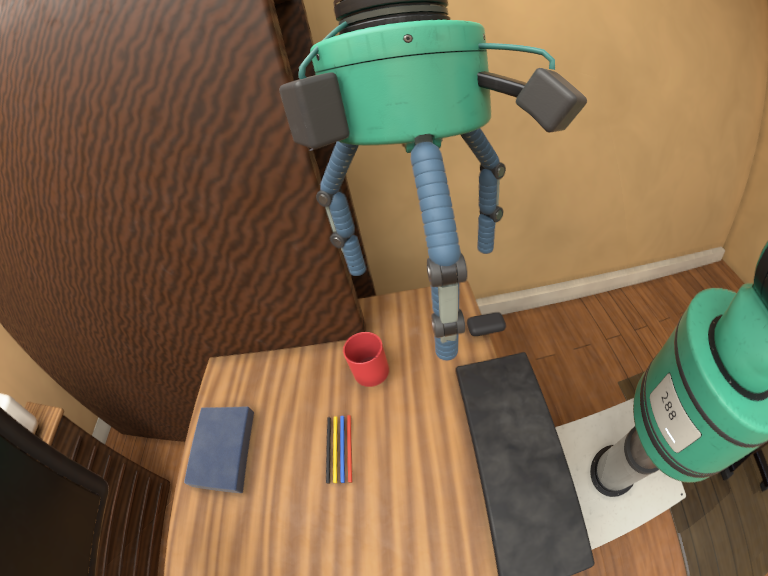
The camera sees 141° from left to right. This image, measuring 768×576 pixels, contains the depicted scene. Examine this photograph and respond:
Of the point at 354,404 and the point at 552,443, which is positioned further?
the point at 354,404

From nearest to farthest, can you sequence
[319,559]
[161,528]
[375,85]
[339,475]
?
1. [375,85]
2. [319,559]
3. [339,475]
4. [161,528]

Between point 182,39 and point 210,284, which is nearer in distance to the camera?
point 182,39

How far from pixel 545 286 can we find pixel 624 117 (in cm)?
108.3

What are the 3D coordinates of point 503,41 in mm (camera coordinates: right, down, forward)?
(454, -937, 864)

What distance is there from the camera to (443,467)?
1.792ft

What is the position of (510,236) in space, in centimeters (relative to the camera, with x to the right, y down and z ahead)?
(64.0, -26.0, 147.6)

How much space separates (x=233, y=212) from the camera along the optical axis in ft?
1.856

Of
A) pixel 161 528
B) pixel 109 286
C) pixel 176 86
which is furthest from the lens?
pixel 161 528

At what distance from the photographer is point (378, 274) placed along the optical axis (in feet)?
5.199

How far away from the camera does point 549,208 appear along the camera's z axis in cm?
137.3

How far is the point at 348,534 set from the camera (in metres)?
0.467

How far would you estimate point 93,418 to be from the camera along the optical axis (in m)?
1.380

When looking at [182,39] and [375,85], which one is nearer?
[375,85]

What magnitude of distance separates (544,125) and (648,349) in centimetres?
195.5

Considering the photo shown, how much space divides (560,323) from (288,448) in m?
1.616

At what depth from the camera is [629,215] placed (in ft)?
4.602

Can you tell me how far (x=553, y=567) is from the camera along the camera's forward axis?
1.074 ft

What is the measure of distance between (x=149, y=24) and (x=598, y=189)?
1.826m

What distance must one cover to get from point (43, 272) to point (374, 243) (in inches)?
54.99

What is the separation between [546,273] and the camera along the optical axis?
5.441ft

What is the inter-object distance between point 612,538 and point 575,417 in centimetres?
68.8

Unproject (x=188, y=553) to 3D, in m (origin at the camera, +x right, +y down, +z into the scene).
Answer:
(-0.443, 0.602, 0.422)
